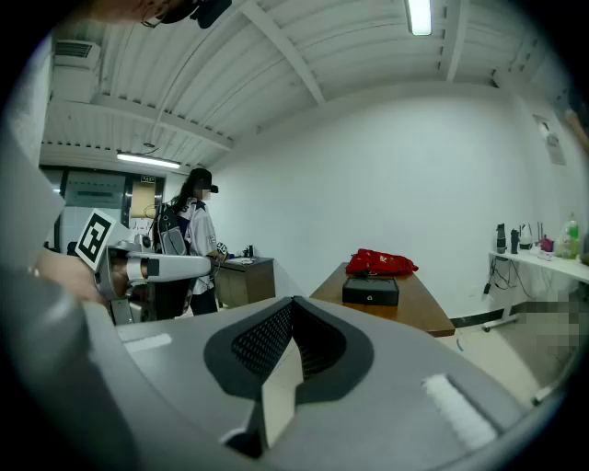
Query: Is the box at (x=370, y=290) more in the foreground than the surface at (x=282, y=236)? Yes or no?
Result: Yes
Query: camera distance: the surface at (x=364, y=183) less than the surface at (x=225, y=132)? Yes or no?
Result: Yes
Query: In the actual world, the surface at (x=225, y=132) is how far from the box at (x=370, y=290)? A rough figure will do.
Result: 3.0 metres
